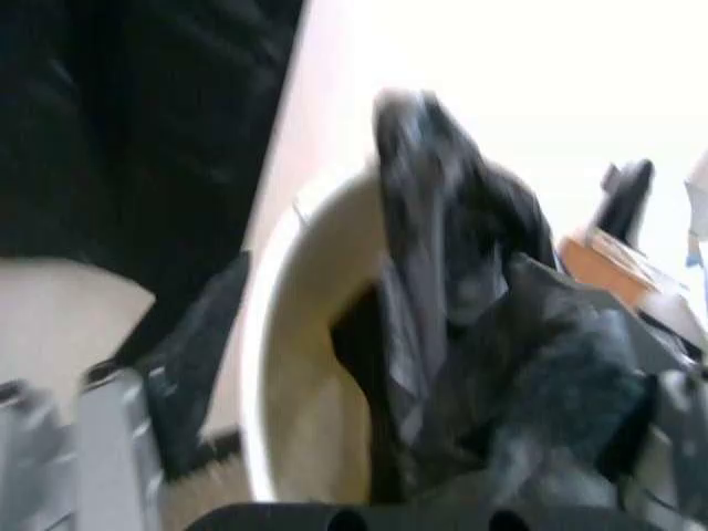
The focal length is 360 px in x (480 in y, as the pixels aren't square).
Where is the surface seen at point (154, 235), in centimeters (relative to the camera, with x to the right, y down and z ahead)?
(-19.8, -2.5, 35.7)

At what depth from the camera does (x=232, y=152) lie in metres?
0.345

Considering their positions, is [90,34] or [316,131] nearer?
[90,34]

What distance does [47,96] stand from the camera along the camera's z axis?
28.4cm

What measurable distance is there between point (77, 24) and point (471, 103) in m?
0.596

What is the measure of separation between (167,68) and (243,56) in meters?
0.063

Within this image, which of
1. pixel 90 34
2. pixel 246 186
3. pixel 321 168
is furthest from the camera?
pixel 321 168

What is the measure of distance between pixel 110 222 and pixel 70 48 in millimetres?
115

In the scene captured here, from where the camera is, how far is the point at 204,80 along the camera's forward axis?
1.009ft

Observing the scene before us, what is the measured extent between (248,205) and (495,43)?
526mm

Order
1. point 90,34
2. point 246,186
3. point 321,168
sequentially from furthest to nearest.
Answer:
point 321,168, point 246,186, point 90,34

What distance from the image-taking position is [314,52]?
0.428 metres

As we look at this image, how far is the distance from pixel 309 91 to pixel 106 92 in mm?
221

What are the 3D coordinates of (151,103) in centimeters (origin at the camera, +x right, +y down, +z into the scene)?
(-17.0, -10.5, 30.1)

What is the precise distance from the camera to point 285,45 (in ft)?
1.061

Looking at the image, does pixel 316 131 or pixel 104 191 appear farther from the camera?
pixel 316 131

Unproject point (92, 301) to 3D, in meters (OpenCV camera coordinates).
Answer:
(-0.277, 0.027, 0.379)

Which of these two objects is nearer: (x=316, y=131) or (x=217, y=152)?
(x=217, y=152)

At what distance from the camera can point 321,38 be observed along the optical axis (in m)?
0.426

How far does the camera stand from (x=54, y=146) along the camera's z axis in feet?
0.968

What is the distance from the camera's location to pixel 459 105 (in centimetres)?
64.4

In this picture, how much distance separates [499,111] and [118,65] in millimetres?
671

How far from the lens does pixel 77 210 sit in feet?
1.061
